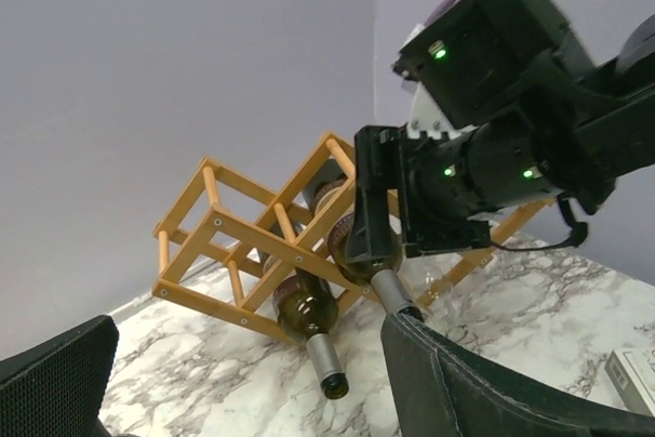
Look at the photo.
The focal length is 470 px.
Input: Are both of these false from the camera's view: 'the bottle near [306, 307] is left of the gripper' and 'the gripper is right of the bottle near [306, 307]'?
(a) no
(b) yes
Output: (b)
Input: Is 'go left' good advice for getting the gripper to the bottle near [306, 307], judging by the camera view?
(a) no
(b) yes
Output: (a)
